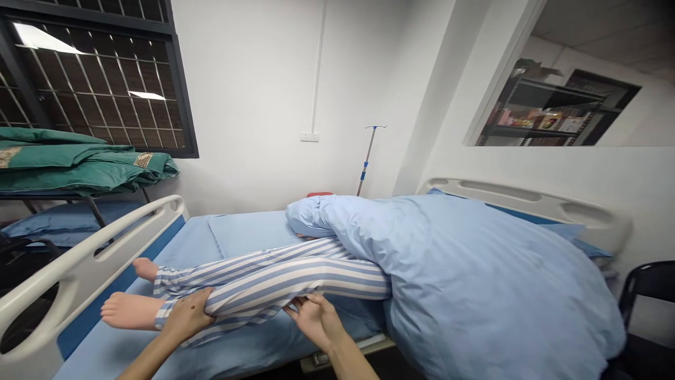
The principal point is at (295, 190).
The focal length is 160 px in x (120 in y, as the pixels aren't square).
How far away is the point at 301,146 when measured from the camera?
5.174 ft

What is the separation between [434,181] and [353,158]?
2.438 feet

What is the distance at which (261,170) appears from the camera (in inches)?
64.37

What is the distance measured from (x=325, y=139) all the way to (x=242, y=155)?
0.812 metres

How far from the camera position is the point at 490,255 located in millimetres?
398

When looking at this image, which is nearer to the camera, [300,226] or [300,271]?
[300,271]

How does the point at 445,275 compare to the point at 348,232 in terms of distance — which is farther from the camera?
the point at 348,232

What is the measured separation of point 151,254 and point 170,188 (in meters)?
0.975

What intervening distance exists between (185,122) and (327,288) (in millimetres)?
1655

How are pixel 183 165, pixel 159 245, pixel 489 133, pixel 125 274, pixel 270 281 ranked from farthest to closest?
pixel 489 133, pixel 183 165, pixel 159 245, pixel 125 274, pixel 270 281

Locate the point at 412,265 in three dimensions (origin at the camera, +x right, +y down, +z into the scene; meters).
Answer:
(0.283, 0.243, 0.397)

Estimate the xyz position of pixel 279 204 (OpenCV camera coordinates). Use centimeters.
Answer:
(-17.0, 20.9, 177.0)

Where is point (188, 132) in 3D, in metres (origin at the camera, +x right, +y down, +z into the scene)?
(-0.869, -0.615, 1.331)

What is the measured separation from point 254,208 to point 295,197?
48.3 cm

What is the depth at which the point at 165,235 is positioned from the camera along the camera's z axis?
32.98 inches

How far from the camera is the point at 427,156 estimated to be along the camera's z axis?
1.446 metres

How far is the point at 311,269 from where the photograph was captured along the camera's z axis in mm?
370

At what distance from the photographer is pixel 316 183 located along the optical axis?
1.763 metres

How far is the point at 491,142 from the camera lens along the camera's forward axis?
5.646ft

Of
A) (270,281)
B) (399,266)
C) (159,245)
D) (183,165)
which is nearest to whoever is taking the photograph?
(270,281)

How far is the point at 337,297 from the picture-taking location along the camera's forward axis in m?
0.534

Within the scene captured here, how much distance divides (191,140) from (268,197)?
0.951m
